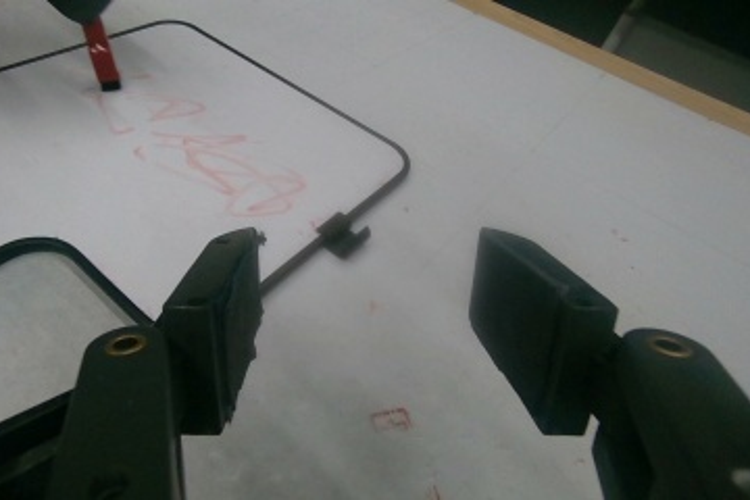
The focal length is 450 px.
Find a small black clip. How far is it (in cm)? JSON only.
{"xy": [342, 240], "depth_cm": 20.2}
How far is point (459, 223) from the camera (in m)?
0.23
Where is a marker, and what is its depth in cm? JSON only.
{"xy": [92, 28], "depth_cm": 22.2}
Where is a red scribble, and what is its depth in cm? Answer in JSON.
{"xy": [390, 419], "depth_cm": 15.7}
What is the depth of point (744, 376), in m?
0.19
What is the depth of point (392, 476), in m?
0.14
